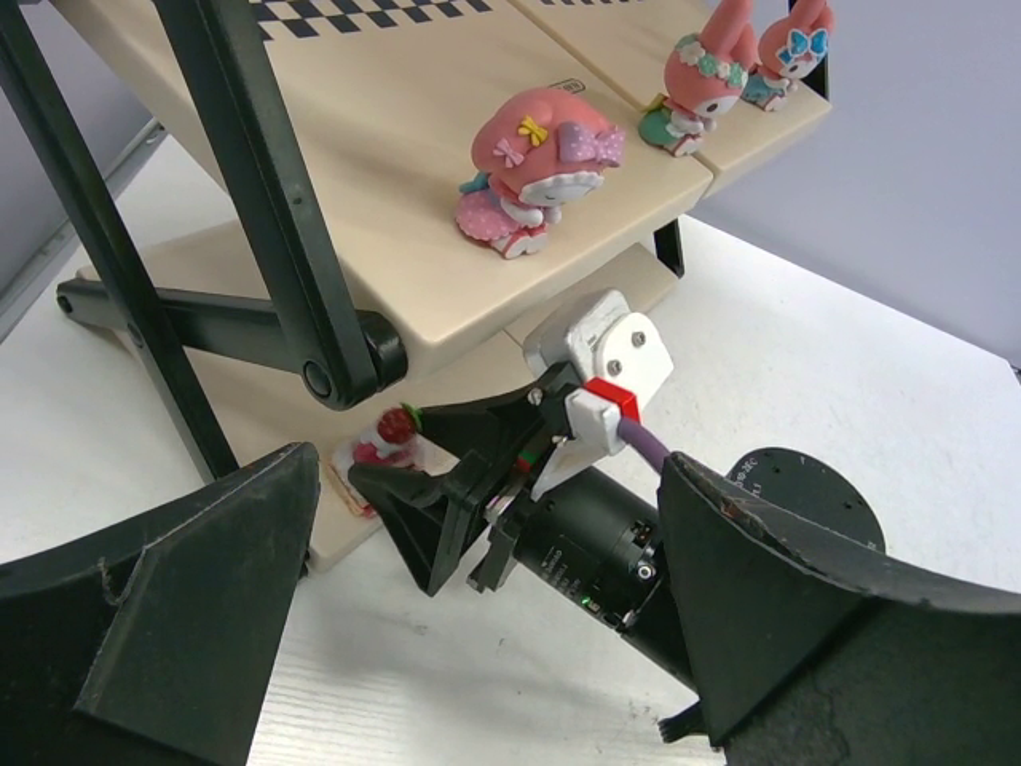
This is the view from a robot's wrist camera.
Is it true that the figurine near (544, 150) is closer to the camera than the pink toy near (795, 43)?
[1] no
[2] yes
[2] yes
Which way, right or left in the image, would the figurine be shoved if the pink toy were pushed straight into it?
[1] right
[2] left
[2] left
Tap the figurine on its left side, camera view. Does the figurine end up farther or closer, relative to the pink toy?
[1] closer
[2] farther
[1] closer
